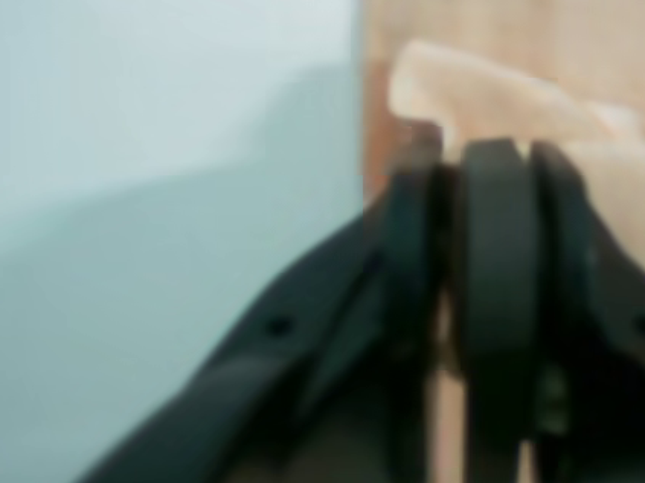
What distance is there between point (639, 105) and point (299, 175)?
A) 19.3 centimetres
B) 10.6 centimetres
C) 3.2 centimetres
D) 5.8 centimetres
D
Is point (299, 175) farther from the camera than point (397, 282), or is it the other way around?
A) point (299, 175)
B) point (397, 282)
A
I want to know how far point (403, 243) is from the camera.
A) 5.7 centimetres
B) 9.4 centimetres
B
